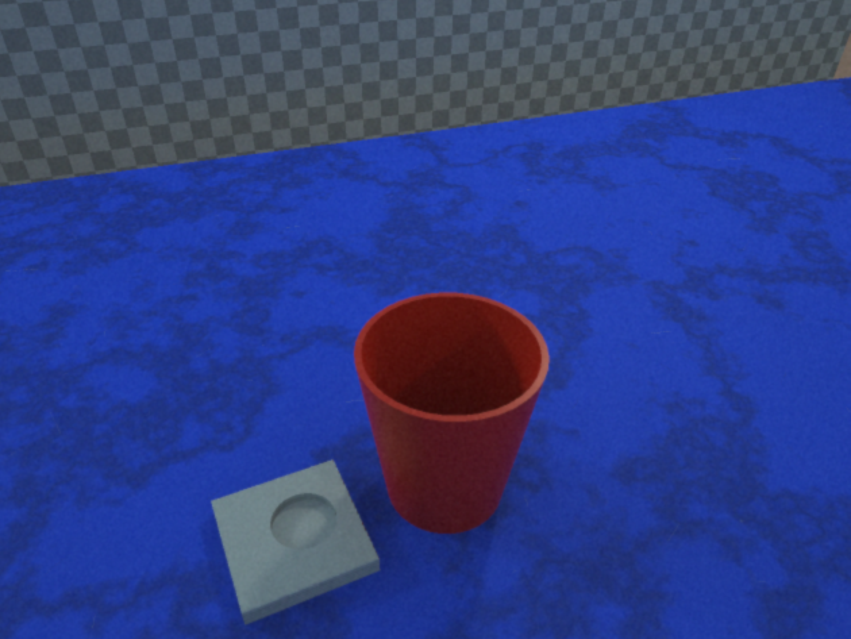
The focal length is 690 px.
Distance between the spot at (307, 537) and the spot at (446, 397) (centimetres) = 9.4
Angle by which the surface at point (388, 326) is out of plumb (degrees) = 8
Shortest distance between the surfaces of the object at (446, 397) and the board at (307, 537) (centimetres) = 1.7
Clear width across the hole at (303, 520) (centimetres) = 3.0
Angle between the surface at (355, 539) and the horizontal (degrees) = 0
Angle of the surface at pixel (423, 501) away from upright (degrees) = 8
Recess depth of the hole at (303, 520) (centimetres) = 0.5
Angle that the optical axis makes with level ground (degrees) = 39
